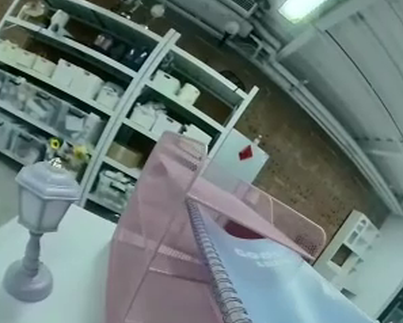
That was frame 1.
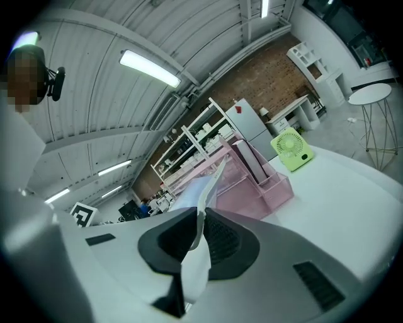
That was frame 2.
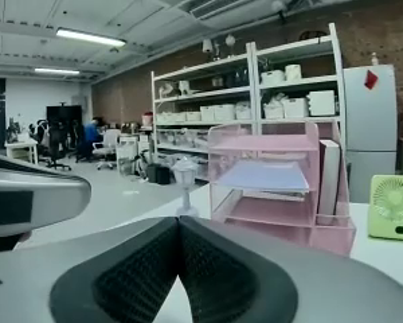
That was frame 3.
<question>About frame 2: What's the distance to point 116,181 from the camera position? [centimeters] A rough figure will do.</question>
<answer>Roughly 401 centimeters</answer>
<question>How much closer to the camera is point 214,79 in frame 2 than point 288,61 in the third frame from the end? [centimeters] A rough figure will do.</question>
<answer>70 centimeters</answer>
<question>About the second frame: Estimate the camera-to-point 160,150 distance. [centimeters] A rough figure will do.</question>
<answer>Roughly 375 centimeters</answer>
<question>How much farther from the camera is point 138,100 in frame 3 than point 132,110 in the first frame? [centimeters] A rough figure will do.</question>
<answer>255 centimeters</answer>
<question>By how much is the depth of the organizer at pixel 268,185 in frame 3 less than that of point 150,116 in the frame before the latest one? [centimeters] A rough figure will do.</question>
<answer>174 centimeters</answer>
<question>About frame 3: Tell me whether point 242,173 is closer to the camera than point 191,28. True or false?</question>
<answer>True</answer>
